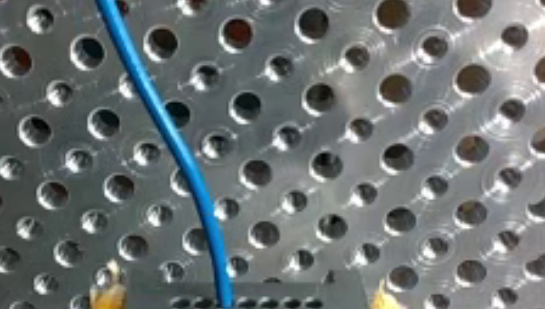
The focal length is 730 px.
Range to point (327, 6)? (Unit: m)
0.192 m
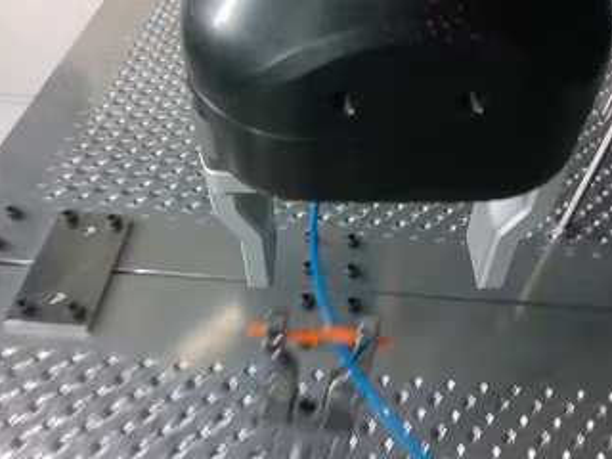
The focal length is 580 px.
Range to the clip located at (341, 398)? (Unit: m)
0.184 m
